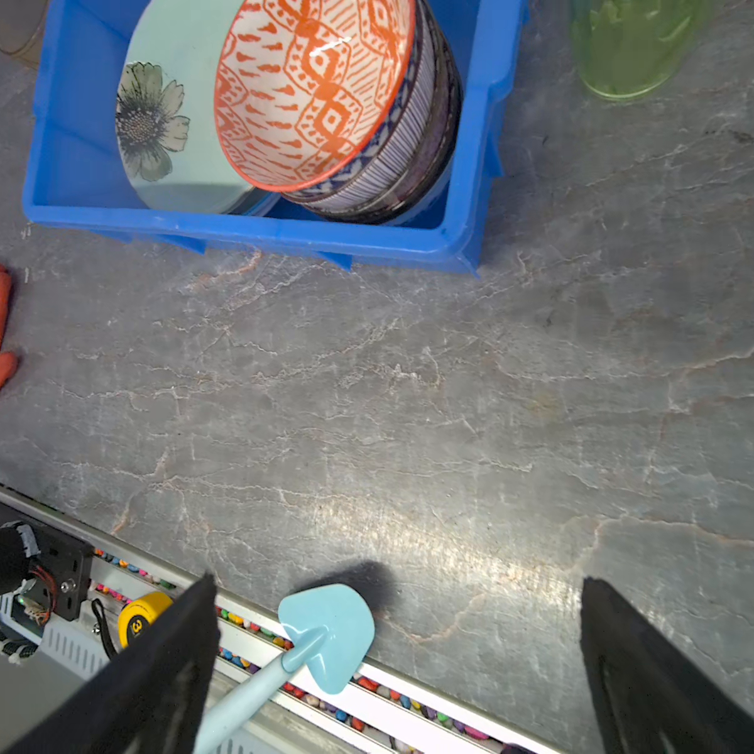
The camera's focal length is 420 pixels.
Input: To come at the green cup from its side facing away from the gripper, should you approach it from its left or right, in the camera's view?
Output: right
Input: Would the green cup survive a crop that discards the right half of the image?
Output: no
